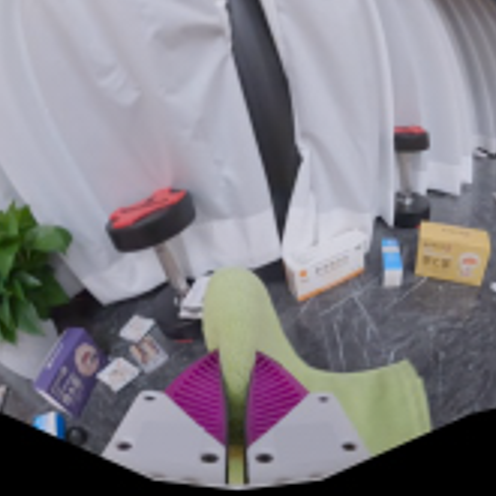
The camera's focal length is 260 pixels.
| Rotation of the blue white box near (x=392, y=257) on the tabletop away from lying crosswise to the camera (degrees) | 62° |
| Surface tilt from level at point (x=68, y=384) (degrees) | 87° |
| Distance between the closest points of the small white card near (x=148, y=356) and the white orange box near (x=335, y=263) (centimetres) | 27.6 centimetres |
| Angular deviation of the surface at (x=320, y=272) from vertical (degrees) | 3° |
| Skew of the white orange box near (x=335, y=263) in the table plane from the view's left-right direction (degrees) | 16° |
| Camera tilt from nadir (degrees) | 60° |
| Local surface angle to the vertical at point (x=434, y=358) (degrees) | 90° |
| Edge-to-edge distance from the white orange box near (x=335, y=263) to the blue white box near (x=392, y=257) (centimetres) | 4.3 centimetres |
